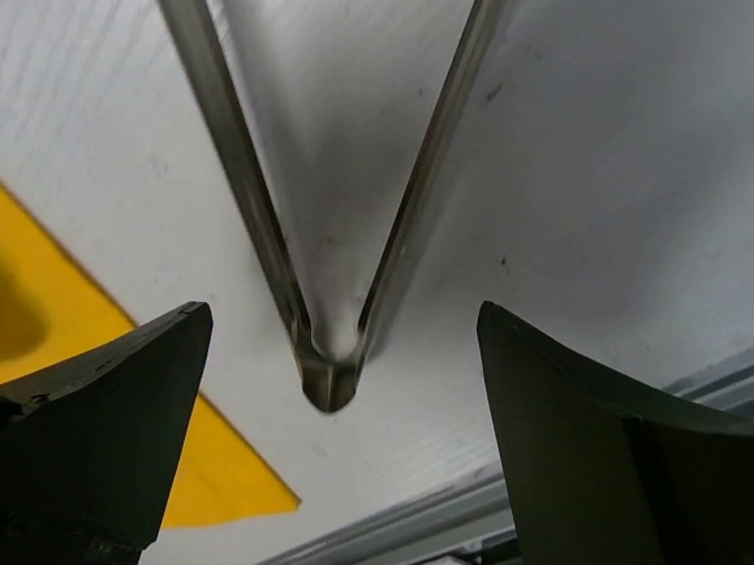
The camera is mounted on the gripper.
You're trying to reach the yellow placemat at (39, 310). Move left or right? Left
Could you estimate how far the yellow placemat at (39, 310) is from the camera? 19.4cm
